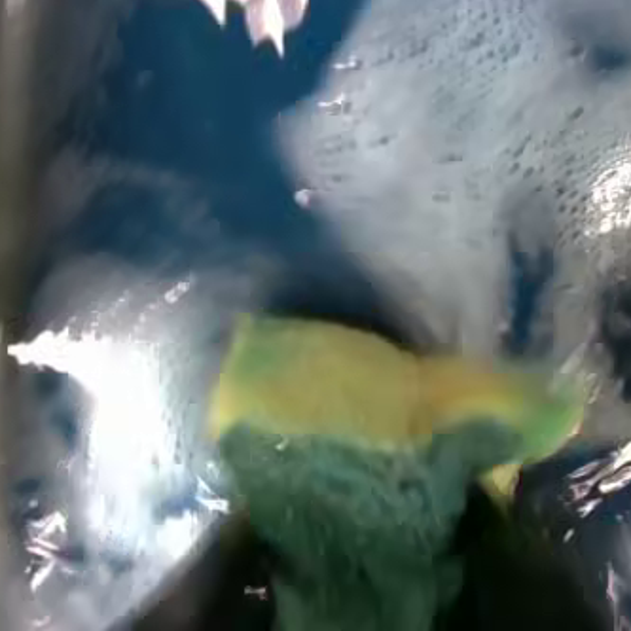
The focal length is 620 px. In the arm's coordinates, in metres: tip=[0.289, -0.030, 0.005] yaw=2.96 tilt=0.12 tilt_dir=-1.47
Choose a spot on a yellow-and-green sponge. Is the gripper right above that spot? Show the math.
Yellow-and-green sponge: pixel (372, 421)
Going straight down, the gripper lands at: (366, 508)
Error right in the picture ~ 0.001 m
Error up in the picture ~ 0.022 m
Picture right, in the arm's axes = (cos(yaw), sin(yaw)) = (cos(2.96), sin(2.96)) = (-0.984, 0.181)
Picture up, in the arm's axes = (-sin(yaw), cos(yaw)) = (-0.181, -0.984)
Move = error right * picture right + error up * picture up = 0.001 * (-0.984, 0.181) + 0.022 * (-0.181, -0.984) = (-0.005, -0.021) m
Goal = tip + move = (0.289, -0.030) + (-0.005, -0.021) = (0.284, -0.051) m
Distance to move = sqrt((-0.005)**2 + (-0.021)**2) = 0.022 m
Lined up (within 0.02 m)? 0.022 >= 0.02, so no
